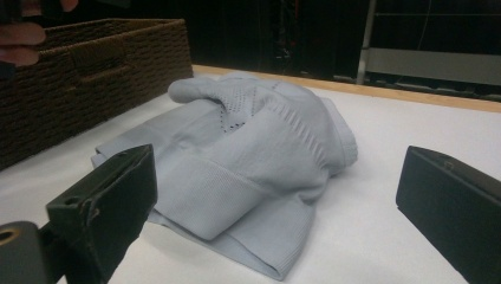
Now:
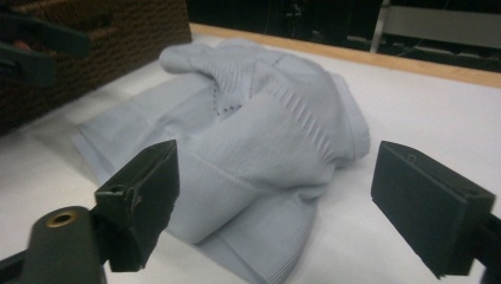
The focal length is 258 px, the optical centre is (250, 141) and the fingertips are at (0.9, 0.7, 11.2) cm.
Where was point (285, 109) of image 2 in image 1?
[283, 121]
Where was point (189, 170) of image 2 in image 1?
[204, 174]
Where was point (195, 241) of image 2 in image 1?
[208, 239]
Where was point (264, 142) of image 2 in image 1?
[267, 148]
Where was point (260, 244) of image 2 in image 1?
[267, 239]
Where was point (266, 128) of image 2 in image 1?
[268, 136]
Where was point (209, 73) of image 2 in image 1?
[216, 98]
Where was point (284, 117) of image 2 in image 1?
[283, 128]
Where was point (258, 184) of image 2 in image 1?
[263, 184]
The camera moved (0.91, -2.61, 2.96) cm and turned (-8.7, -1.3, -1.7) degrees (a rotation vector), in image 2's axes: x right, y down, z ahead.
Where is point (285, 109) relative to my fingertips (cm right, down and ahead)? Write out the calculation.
Match in image 1: (283, 121)
Lens distortion: small
Without the rotation = (283, 121) rotated by (8.7, 1.3, 1.7) degrees = (291, 82)
Shift in y = 82 - 109 = -27 px
Pixels from centre = 82 - 141 = -59 px
Depth = (focal length * move down - pixels from centre * move ahead) / shift = (258 * (-2.61) - (-59) * 2.96) / (-27) = (-673.38 - (-174.64)) / (-27) = -498.74 / (-27) = 18.5 cm
Right of the camera = (x - centre x) * depth / focal length = (285 - 250) * 18.5 / 258 = 2.5 cm
Down from the camera = (y - centre y) * depth / focal length = (109 - 141) * 18.5 / 258 = -2.3 cm
From the fingertips = (right, down, depth) - fingertips = (2.5, -2.3, 18.5) - (0.9, 0.7, 11.2) = (1.6, -3.0, 7.3) cm
Would the fingertips close on that exact spot? no
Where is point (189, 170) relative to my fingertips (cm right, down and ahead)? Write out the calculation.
Match in image 1: (204, 174)
Lens distortion: small
Without the rotation = (204, 174) rotated by (8.7, 1.3, 1.7) degrees = (210, 133)
Shift in y = 133 - 170 = -37 px
Pixels from centre = 133 - 141 = -8 px
Depth = (focal length * move down - pixels from centre * move ahead) / shift = (258 * (-2.61) - (-8) * 2.96) / (-37) = (-673.38 - (-23.68)) / (-37) = -649.7 / (-37) = 17.6 cm
Right of the camera = (x - centre x) * depth / focal length = (189 - 250) * 17.6 / 258 = -4.2 cm
Down from the camera = (y - centre y) * depth / focal length = (170 - 141) * 17.6 / 258 = 2.0 cm
From the fingertips = (right, down, depth) - fingertips = (-4.2, 2.0, 17.6) - (0.9, 0.7, 11.2) = (-5.1, 1.3, 6.4) cm
Would the fingertips close on that exact spot? no
